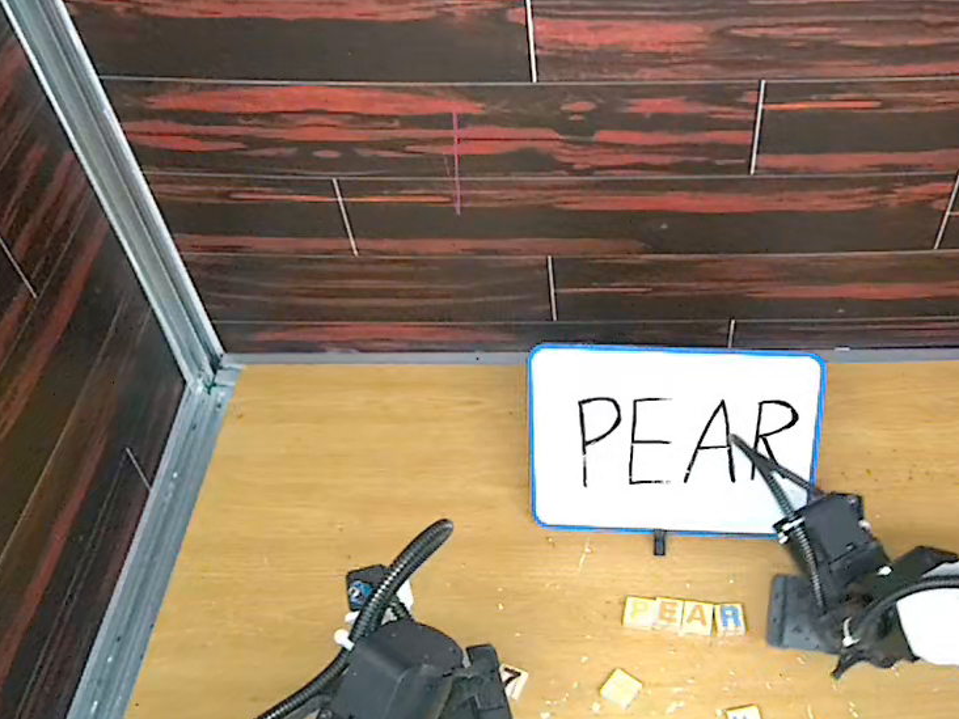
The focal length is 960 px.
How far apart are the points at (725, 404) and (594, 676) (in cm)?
30.0
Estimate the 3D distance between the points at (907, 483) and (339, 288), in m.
0.709
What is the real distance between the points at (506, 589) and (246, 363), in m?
0.503
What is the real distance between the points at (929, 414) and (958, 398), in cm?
5.0
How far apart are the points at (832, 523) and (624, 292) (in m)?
0.497
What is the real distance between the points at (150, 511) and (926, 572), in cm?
89.1
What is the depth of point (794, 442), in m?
0.979
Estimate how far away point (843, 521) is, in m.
0.762
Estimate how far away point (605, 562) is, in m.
1.029
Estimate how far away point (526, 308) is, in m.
1.178
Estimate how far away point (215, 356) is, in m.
1.242
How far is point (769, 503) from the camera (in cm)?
76.9
